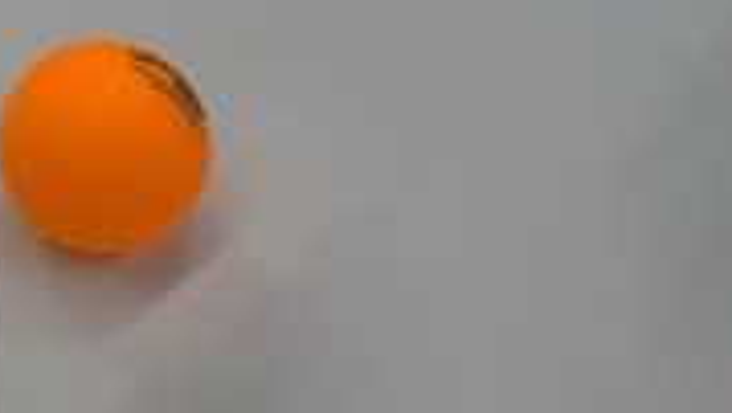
<question>How much farther than the surface at (x=67, y=38) is the surface at (x=562, y=71) from the camera? Answer in centimetres. Number only.</question>
<answer>5</answer>
<question>How much farther than the surface at (x=296, y=231) is the surface at (x=255, y=6) from the camera? Answer in centimetres. Number only.</question>
<answer>4</answer>
<question>How much farther than the surface at (x=345, y=157) is the surface at (x=595, y=87) from the camera? Answer in centimetres. Number only.</question>
<answer>4</answer>
<question>Estimate how far from the lens the surface at (x=75, y=292) is. Answer in centimetres. Number only.</question>
<answer>17</answer>
